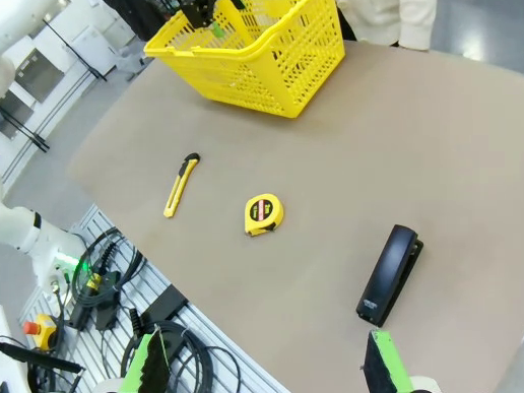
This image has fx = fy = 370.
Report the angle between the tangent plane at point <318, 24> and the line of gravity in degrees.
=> 8
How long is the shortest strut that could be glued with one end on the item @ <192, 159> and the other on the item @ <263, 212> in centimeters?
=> 16.9
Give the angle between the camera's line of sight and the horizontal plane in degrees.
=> 47
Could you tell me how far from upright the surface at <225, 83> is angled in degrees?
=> 7
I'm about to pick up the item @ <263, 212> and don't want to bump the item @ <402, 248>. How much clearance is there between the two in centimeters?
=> 17.5
